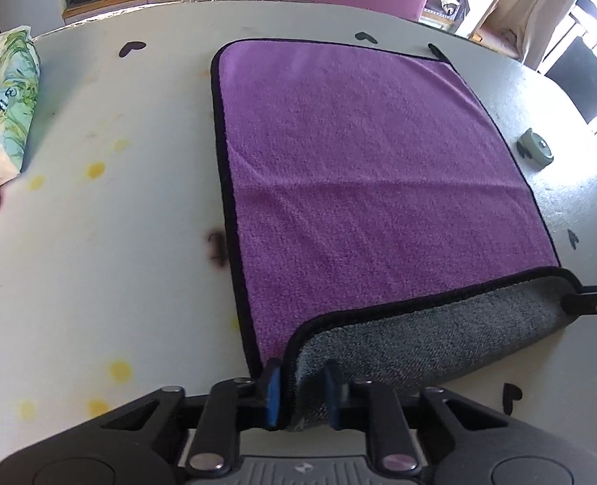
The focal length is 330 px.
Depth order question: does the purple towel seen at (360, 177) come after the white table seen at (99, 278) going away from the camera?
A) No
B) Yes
B) Yes
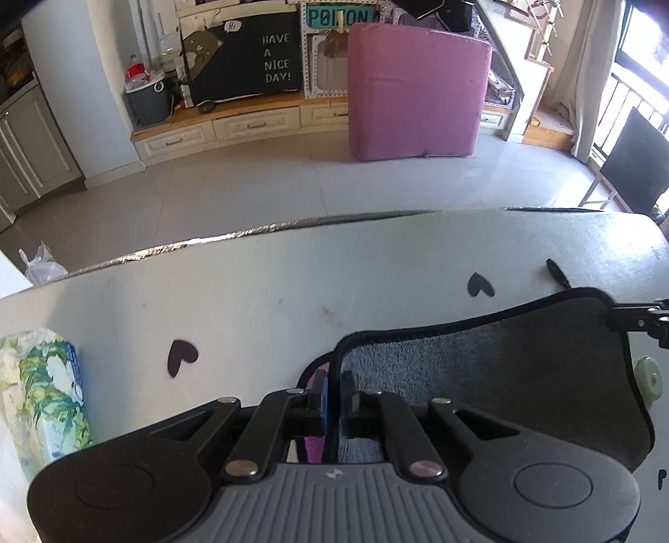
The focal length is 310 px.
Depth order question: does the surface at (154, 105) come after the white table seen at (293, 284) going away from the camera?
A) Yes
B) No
A) Yes
